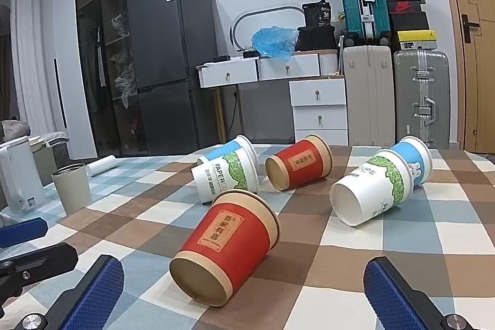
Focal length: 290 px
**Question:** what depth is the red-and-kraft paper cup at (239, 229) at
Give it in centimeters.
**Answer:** Its depth is about 23.0 cm.

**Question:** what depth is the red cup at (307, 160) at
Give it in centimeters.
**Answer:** Its depth is about 41.9 cm.

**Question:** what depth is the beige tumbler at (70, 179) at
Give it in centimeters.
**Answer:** Its depth is about 56.1 cm.

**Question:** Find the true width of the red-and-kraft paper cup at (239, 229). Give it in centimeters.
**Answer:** That'd be about 5.9 cm.

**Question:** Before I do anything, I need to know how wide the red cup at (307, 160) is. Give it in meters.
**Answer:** It's about 0.060 m across.

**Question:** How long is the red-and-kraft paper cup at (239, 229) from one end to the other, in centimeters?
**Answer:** My estimate is 10.3 cm.

